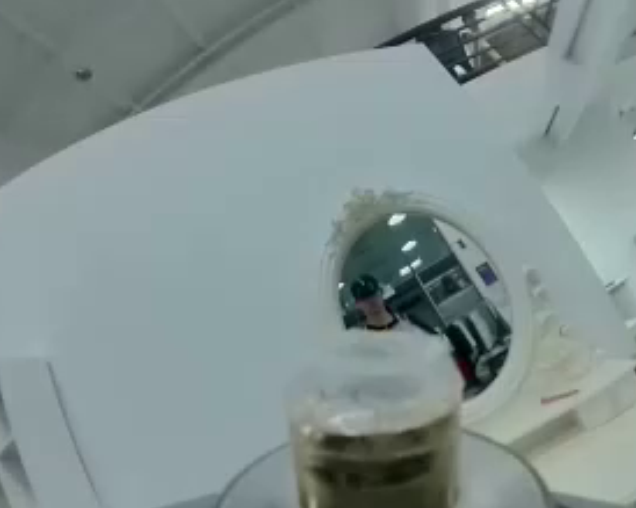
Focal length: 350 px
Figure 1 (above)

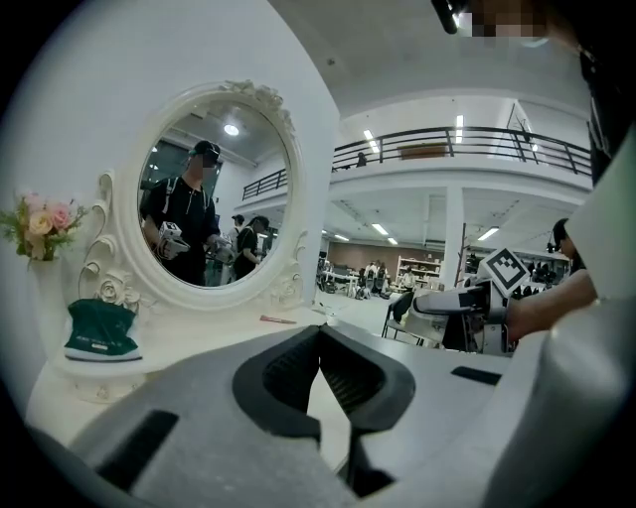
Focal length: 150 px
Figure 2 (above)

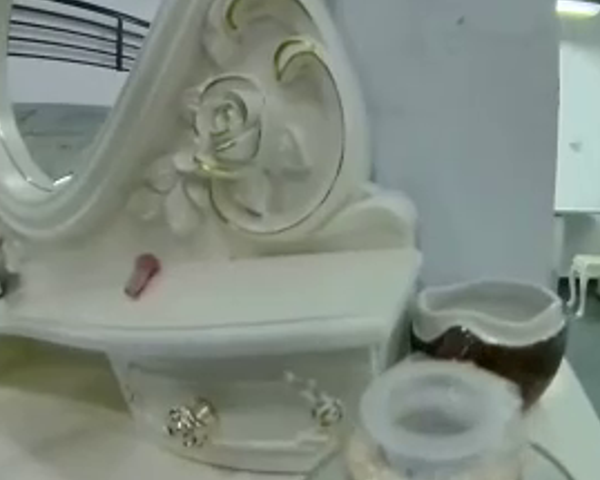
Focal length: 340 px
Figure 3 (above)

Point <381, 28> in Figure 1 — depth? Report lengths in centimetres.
461
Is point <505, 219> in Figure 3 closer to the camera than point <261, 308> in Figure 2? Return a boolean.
True
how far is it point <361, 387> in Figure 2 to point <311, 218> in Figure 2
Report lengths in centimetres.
64
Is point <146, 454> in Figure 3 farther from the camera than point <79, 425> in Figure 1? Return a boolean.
False
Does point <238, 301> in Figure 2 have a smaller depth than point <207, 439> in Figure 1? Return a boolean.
True
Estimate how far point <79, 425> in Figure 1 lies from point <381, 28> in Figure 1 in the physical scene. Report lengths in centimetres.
543
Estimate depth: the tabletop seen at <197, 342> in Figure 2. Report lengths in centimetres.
26
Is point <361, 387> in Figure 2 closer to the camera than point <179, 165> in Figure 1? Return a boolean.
True
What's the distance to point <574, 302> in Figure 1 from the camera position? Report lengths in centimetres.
79
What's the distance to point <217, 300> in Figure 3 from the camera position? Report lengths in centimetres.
19
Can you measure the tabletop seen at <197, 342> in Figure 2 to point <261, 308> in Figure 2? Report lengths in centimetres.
22
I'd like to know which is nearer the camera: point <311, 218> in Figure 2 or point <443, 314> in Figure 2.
point <443, 314> in Figure 2
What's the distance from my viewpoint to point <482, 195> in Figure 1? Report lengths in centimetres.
94
